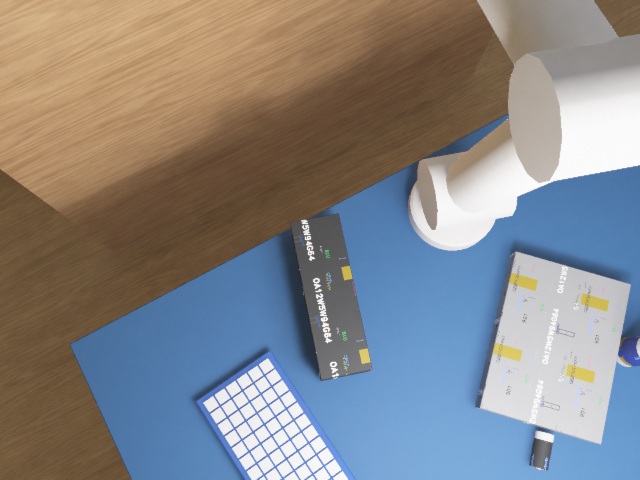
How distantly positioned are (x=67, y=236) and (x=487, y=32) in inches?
50.67

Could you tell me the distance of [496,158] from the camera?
66.3 cm

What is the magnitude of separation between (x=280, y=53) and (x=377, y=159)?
2.341ft

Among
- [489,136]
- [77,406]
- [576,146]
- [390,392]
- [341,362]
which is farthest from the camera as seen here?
[77,406]

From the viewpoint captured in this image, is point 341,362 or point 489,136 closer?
point 489,136

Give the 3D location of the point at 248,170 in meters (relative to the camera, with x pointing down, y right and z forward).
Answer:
(-0.186, -0.191, 1.756)

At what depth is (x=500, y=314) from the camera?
0.969m

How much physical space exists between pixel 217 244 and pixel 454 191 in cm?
112.6

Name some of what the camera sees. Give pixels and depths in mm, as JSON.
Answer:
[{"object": "battery", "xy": [541, 450], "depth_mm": 925}]

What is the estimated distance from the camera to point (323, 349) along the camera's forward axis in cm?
90.7

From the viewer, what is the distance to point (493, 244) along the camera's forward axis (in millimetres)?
1020

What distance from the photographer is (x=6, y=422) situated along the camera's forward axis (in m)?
1.751

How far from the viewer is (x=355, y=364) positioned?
35.54 inches

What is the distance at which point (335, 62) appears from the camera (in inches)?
56.50

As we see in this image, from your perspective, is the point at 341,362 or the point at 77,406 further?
the point at 77,406

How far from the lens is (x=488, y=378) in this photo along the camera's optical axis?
94.1cm

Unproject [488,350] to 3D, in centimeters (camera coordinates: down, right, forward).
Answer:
(16.5, 25.1, 97.8)

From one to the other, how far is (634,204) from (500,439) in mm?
426
